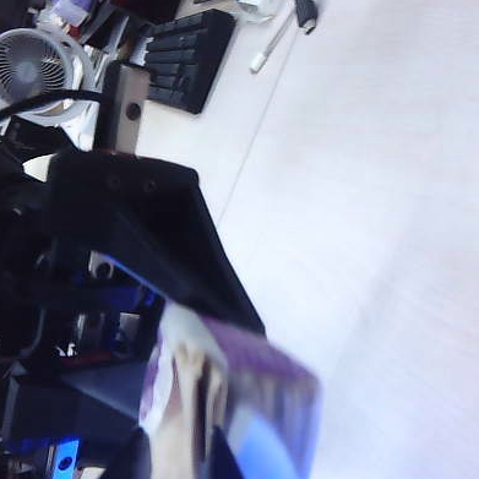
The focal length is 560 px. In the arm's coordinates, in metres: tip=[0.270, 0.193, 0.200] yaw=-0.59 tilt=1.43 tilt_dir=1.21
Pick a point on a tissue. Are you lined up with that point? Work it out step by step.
Tissue: pixel (192, 398)
Where the gripper would land, going straight down: (265, 458)
Offset right in the image ≈ -0.006 m
Offset up in the image ≈ 0.009 m
Image right, in the arm's axes = (cos(yaw), sin(yaw)) = (cos(-0.59), sin(-0.59)) = (0.831, -0.556)
Image up, in the arm's axes = (-sin(yaw), cos(yaw)) = (0.556, 0.831)
Move = offset right · image right + offset up · image up = -0.006 · (0.831, -0.556) + 0.009 · (0.556, 0.831) = (0.000, 0.011) m
New position = tip + move = (0.270, 0.193) + (0.000, 0.011) = (0.270, 0.204) m
Distance to move = √(0.000² + 0.011²) = 0.011 m
Lined up (within 0.02 m)? 0.011 < 0.02, so yes
